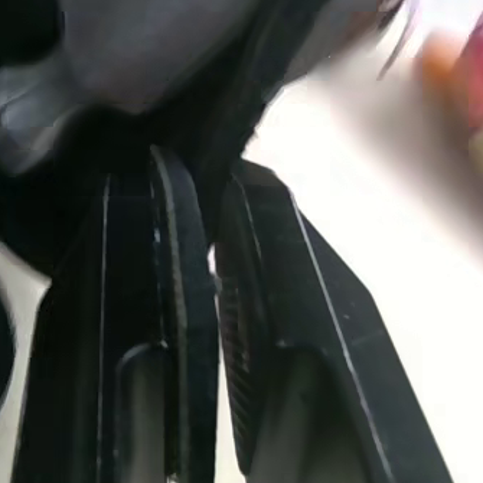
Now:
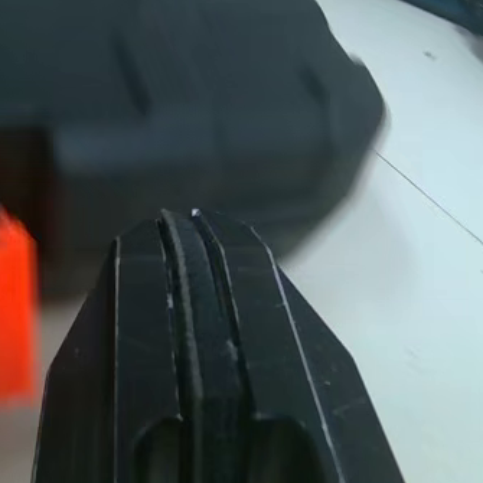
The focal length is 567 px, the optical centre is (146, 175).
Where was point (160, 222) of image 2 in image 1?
on the gripper
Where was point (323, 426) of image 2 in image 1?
on the gripper
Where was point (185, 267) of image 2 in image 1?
on the gripper
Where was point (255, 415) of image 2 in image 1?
on the gripper
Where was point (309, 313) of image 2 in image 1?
on the gripper
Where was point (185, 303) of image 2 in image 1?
on the gripper
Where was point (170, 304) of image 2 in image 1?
on the gripper
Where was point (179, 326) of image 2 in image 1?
on the gripper
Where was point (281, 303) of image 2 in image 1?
on the gripper
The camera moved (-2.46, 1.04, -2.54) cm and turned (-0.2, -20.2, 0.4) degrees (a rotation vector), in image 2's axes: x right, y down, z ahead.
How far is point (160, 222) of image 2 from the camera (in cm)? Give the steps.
Same point in image 1: it moves with the camera, so can't triangulate
Depth ~ 8.4 cm
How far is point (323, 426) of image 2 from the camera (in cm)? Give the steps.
Same point in image 1: it moves with the camera, so can't triangulate
Depth ~ 5.5 cm
